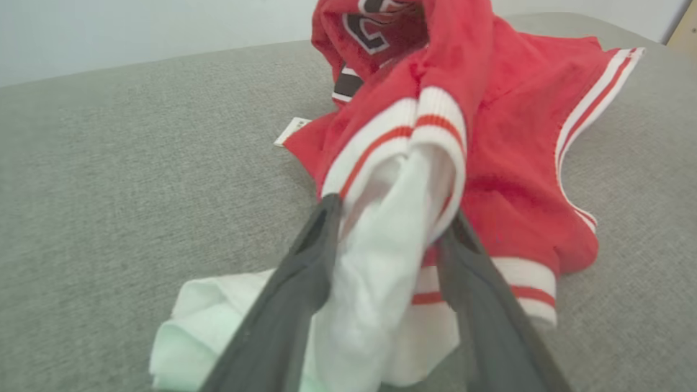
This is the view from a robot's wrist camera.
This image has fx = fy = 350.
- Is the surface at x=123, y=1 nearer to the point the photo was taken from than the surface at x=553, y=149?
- Nope
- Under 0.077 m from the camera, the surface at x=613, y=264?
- Nope
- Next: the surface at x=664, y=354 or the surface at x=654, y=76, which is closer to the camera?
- The surface at x=664, y=354
